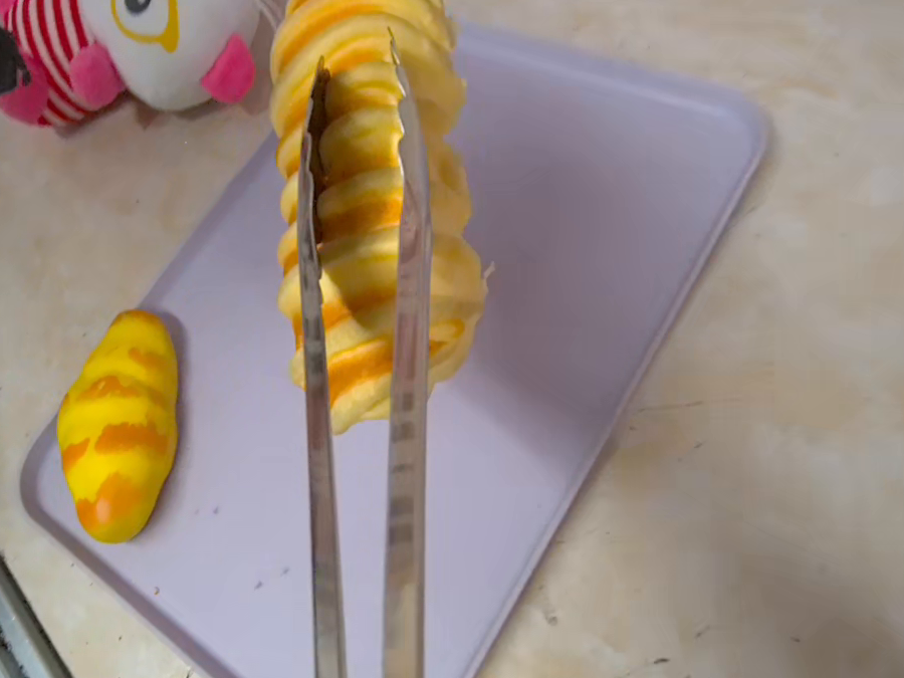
### In a per-half count of items, which half's total, right or left, does the yellow loaf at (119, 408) not add to?
Right

### If the photo is trimmed a little at a time from the top, which of the pink-and-white striped plush doll or the yellow loaf gets cut off first?
The pink-and-white striped plush doll

### Using clock directions with 12 straight ahead, is the lilac tray at (614, 157) nearer 3 o'clock or 9 o'clock for someone behind the camera facing the same way?
3 o'clock

